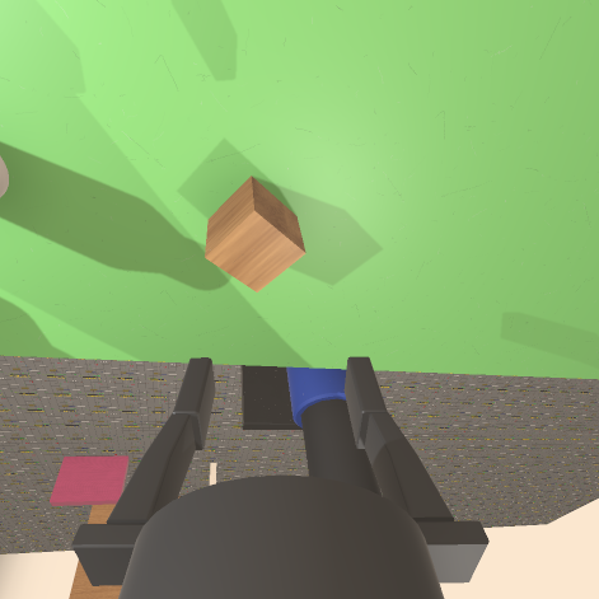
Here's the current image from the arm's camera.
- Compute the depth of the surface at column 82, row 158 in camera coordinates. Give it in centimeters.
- Looks like 23.5 centimeters.
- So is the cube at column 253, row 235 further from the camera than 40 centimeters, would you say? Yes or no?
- No.
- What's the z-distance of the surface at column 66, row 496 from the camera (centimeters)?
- Somewhere near 218.3 centimeters.
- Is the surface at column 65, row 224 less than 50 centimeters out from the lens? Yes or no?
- Yes.
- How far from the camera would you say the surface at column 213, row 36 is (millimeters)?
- It's 201 millimeters away.
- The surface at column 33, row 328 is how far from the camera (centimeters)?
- Depth: 33.0 centimeters.
